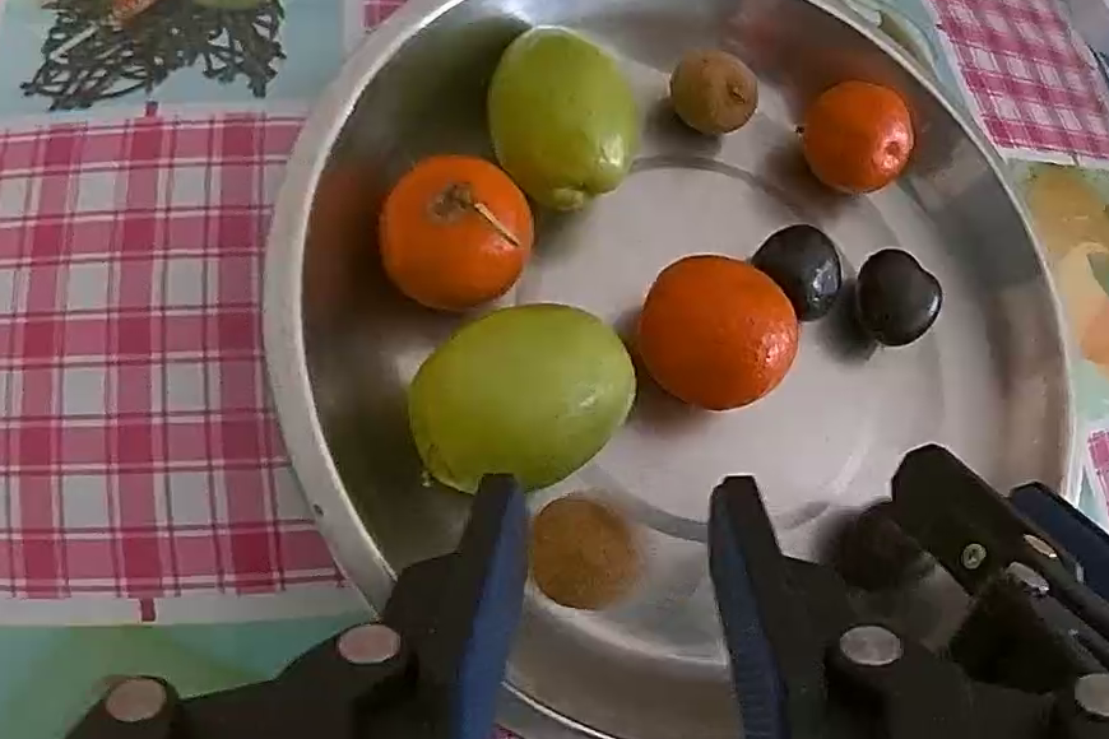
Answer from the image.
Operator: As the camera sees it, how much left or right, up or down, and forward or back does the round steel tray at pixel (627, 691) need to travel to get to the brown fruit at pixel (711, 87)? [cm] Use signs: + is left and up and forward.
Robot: -2.6, 15.1, 6.4
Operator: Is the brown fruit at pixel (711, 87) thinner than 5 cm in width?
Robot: yes
